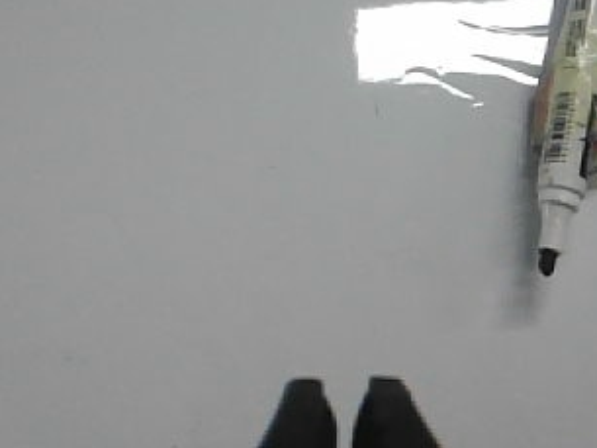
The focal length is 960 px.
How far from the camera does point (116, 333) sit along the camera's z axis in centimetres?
30.0

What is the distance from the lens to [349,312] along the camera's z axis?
300 millimetres

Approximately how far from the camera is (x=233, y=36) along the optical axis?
33.0 cm

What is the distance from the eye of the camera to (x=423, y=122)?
319 millimetres

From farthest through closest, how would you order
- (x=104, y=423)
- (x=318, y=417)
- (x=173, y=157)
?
(x=173, y=157) → (x=104, y=423) → (x=318, y=417)

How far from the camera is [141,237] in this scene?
1.015ft

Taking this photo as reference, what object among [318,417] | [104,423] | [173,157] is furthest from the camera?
[173,157]

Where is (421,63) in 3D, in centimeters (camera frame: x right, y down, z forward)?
(4.2, -5.5, 32.5)

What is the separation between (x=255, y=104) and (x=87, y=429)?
0.377 ft

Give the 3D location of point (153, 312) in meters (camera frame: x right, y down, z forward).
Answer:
(-0.044, 0.027, 0.302)

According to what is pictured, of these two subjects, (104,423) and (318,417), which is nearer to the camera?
(318,417)

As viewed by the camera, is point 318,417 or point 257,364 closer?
point 318,417

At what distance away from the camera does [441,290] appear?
0.301m

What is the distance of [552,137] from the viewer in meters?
0.290

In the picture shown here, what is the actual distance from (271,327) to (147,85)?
9.3 cm

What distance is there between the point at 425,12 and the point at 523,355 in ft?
0.399

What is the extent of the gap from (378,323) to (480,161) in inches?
2.52

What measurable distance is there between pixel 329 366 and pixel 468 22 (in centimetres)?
12.8

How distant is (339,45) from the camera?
0.328 meters

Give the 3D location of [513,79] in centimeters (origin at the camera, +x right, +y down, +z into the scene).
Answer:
(7.3, -4.9, 32.2)

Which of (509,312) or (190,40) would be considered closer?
(509,312)

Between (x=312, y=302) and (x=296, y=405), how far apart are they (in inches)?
7.66

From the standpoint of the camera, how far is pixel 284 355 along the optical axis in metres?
0.296
